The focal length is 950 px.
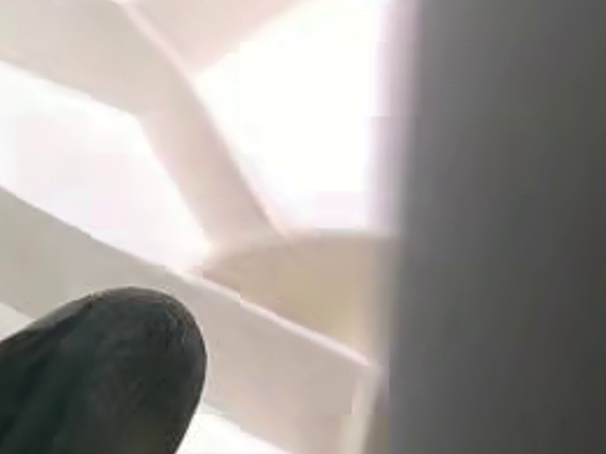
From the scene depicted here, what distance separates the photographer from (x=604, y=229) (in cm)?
8.8

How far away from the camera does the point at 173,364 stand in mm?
99

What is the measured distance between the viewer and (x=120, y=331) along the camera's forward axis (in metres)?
0.094

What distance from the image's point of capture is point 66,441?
0.070 m
